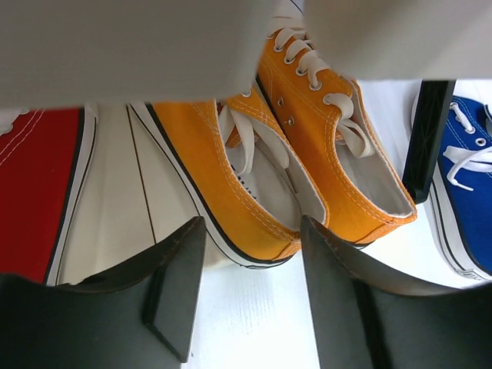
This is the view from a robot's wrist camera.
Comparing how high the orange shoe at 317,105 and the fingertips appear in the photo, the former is higher.
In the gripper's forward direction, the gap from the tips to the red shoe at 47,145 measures 3.7 cm.
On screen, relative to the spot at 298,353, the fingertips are higher.
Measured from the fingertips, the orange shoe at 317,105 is 10.6 cm away.
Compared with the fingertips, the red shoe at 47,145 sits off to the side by 11.0 cm to the left.
